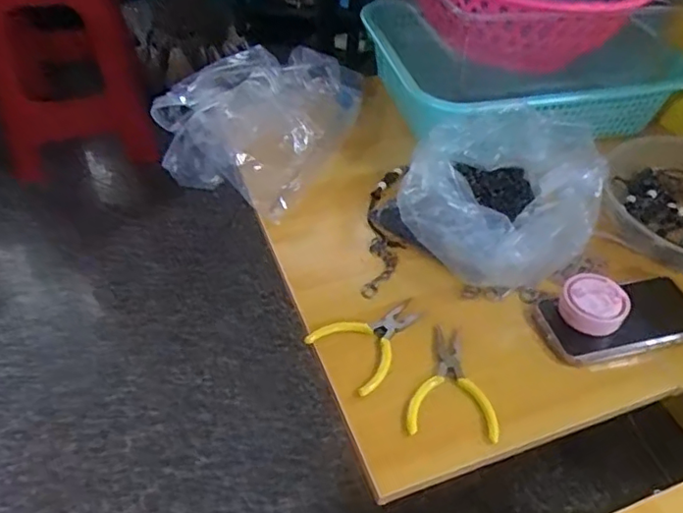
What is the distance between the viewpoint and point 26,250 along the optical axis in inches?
52.08

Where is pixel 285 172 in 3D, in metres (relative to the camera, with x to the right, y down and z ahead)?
(-0.064, -0.095, 0.690)

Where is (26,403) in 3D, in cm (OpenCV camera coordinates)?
(-54.3, 25.3, 104.8)

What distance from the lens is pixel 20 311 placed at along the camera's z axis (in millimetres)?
1181

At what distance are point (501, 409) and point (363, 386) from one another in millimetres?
123

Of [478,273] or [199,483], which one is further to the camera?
[199,483]

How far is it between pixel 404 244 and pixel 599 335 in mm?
214

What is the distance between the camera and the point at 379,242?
65.9 cm

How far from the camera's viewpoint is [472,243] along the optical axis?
588mm

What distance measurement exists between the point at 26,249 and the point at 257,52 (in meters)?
0.859

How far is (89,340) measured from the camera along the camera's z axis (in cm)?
115.7

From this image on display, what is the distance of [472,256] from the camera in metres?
0.593

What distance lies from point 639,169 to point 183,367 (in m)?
0.821

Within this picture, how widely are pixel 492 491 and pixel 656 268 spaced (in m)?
0.448

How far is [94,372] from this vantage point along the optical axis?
110.4 centimetres

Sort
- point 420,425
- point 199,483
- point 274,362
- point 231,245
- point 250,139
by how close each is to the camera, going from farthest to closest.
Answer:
point 231,245 > point 274,362 > point 199,483 > point 250,139 > point 420,425

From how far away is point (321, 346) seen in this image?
558mm

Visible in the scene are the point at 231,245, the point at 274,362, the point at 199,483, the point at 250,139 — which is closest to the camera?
the point at 250,139

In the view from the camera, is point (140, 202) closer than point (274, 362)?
No

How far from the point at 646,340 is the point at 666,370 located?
0.103 ft

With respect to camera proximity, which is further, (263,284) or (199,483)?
(263,284)

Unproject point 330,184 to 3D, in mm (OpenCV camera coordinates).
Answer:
(-13, -86, 720)

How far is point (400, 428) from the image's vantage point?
506 mm
